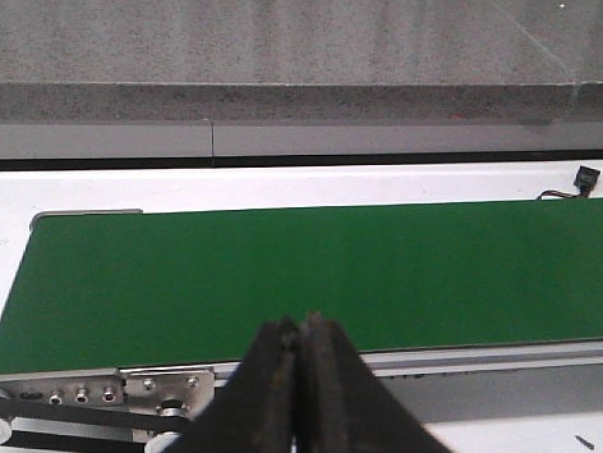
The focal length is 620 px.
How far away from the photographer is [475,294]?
420 mm

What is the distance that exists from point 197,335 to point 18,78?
1.150ft

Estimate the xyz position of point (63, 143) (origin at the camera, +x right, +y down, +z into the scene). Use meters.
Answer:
(-0.240, -0.083, 0.631)

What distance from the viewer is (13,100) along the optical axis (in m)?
0.59

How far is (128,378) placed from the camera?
1.166 feet

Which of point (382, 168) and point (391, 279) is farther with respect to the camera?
point (382, 168)

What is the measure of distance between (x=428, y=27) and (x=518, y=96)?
17.3 cm

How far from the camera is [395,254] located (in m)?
0.45

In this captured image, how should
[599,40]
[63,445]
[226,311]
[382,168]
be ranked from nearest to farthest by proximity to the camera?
[63,445] → [226,311] → [382,168] → [599,40]

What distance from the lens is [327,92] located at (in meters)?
0.62

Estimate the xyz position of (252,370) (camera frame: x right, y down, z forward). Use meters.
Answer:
(-0.007, 0.022, 0.094)

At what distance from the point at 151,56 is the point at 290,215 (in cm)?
27.4

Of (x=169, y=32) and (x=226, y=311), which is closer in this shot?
(x=226, y=311)

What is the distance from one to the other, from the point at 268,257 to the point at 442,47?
1.289ft

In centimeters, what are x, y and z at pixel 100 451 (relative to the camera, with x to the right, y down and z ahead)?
(-11.4, 12.7, 35.9)

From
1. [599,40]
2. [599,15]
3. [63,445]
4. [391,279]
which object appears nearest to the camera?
[63,445]

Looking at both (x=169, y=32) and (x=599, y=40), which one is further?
(x=599, y=40)

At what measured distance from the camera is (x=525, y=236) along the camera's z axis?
1.560 feet

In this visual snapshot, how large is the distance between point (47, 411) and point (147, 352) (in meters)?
0.06

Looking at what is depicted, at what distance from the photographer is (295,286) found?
0.42 metres

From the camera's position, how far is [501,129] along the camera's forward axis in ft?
2.25

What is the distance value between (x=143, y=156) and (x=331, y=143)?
19.8 cm

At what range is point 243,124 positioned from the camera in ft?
2.10
